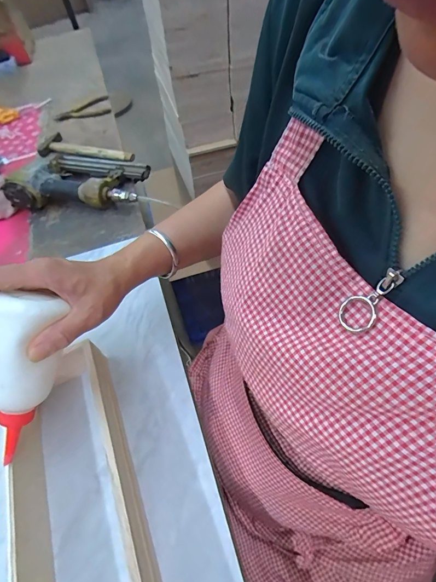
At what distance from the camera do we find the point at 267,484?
0.326 metres

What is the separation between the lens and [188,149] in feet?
2.009

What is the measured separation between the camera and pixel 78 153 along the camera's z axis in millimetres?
681

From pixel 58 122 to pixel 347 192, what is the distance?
2.965ft

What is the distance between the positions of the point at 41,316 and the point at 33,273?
0.132ft

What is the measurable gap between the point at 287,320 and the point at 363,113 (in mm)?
116

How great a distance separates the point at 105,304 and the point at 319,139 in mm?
224

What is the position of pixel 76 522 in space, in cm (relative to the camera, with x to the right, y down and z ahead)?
(-14.0, 22.8, 30.0)

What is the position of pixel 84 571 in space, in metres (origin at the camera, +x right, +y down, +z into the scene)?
(-0.123, 0.257, 0.278)

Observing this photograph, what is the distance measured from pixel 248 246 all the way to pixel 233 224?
4.2 centimetres

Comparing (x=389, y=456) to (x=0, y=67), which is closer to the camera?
(x=389, y=456)

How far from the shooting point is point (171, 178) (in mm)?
1040

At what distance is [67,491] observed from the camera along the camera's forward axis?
31.4 cm

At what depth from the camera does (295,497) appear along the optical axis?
1.023 feet

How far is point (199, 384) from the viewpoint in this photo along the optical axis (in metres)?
0.448

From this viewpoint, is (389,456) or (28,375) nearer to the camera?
(389,456)

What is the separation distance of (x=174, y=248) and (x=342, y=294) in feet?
0.738

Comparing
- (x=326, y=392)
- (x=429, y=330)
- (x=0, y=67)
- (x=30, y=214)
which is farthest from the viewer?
(x=0, y=67)

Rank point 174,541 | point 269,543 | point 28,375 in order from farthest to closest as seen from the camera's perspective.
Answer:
point 269,543
point 174,541
point 28,375

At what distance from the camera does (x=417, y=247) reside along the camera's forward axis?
14.7 centimetres

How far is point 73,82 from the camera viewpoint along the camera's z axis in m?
0.975

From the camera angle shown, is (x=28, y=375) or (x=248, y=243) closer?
(x=248, y=243)

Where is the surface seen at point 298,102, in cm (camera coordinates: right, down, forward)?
(4.5, -10.6, 17.6)
